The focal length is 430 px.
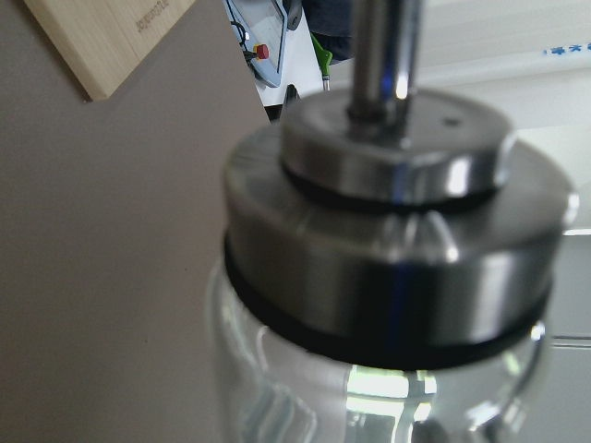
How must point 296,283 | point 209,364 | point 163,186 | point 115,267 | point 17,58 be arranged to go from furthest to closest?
point 209,364, point 163,186, point 115,267, point 17,58, point 296,283

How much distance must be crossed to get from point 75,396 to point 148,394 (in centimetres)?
9.2

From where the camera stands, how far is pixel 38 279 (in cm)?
31.5

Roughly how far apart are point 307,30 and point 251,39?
50.2 centimetres

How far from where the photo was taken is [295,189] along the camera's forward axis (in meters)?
0.325

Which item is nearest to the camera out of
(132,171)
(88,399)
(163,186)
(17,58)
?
(17,58)

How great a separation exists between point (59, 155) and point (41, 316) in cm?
12.4

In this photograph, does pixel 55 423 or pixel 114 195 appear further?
pixel 114 195

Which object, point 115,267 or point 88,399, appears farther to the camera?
point 115,267

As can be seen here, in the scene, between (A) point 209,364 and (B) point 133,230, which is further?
(A) point 209,364

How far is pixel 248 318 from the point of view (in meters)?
0.338

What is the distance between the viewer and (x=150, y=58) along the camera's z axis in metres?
0.447

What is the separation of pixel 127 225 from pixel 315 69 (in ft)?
3.501

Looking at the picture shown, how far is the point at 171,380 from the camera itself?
455mm

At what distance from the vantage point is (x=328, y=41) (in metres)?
1.471

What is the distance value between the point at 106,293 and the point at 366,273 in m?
0.239

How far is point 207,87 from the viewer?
548 millimetres

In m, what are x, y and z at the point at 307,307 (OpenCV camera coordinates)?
(0.007, 0.059, 0.287)

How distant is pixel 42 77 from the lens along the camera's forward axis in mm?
326

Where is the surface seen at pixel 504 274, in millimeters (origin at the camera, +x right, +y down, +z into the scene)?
(157, 41, 321)

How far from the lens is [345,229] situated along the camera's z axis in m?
0.286

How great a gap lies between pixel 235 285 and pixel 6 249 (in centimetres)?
15.9

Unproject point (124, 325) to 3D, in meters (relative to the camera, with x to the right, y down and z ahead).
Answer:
(-0.159, 0.097, 0.395)
